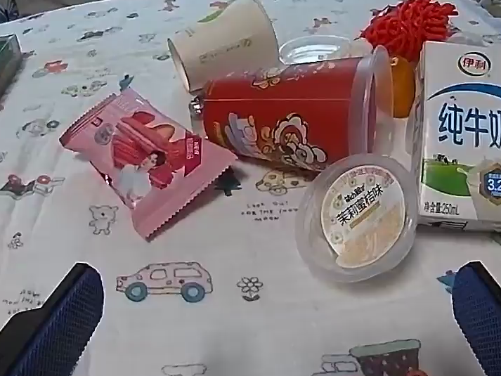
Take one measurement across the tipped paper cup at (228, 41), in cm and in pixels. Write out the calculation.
True span ≈ 8.9 cm
Edges: (174, 60), (272, 27)
Span in pixels = √((272 − 174)² + (60 − 27)²) = 103 px
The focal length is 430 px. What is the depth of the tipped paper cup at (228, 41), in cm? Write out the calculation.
Depth = focal length × true span / span in pixels = 430 × 8.9 / 103 = 37.2 cm
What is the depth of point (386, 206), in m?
0.21
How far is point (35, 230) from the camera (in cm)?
25.8
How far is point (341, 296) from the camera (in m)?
0.22
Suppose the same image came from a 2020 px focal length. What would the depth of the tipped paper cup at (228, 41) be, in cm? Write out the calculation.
Depth = focal length × true span / span in pixels = 2020 × 8.9 / 103 = 174.5 cm
